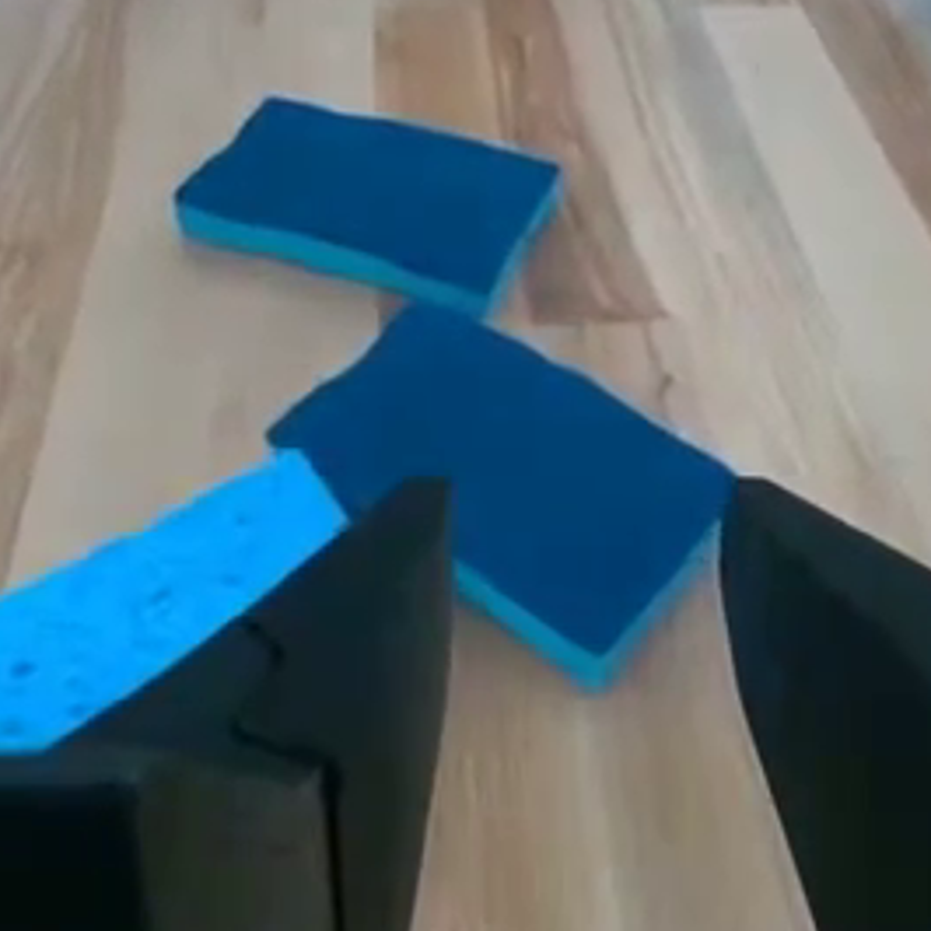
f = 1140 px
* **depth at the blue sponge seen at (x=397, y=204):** 14 inches
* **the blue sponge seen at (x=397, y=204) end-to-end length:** 4 inches
